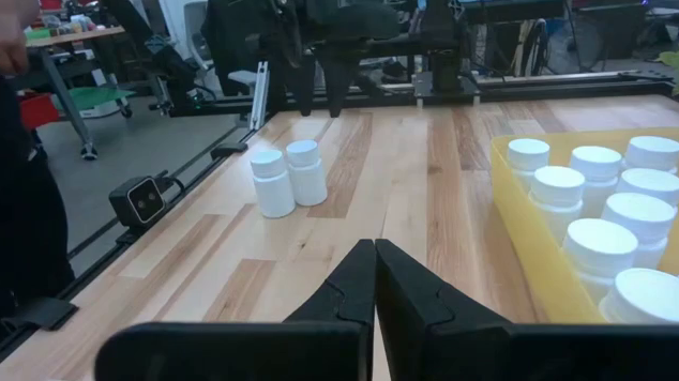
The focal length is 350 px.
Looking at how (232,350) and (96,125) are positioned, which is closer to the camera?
(232,350)

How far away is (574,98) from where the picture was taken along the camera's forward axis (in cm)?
63.9

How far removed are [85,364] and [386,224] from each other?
280mm

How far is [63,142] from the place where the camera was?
335.7 centimetres

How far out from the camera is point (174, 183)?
0.478 m

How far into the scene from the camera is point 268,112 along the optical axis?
73.5 cm

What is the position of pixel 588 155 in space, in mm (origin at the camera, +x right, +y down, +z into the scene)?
(216, -30, 296)

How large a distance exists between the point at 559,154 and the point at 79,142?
13.188ft

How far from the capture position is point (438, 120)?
0.619 meters

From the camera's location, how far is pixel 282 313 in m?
0.280

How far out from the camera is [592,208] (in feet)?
0.973

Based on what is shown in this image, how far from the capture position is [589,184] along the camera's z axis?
293 mm

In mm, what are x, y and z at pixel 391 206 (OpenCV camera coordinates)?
(60, 18, 397)

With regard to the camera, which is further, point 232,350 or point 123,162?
point 123,162

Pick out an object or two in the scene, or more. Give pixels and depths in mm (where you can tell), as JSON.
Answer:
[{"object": "tray", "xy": [509, 201], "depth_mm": 317}, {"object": "person", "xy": [18, 158]}]

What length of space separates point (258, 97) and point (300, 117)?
92mm

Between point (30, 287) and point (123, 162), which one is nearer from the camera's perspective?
point (30, 287)

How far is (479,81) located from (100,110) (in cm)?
452.3
